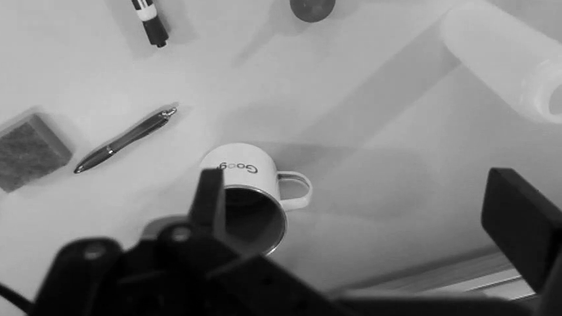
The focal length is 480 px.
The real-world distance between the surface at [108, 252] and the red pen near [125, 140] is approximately 40.2 centimetres.
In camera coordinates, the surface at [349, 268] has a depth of 62.9 centimetres.
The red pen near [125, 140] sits 48.8 centimetres from the camera.
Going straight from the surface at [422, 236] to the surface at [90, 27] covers 44.6 centimetres.
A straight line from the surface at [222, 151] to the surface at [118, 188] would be 13.0 centimetres long.
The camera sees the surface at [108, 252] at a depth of 10.6 centimetres.
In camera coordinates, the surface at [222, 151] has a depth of 50.8 centimetres.
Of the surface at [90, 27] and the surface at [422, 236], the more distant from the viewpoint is the surface at [422, 236].
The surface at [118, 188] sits 53.5 centimetres from the camera.
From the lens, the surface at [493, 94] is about 49.7 centimetres away.
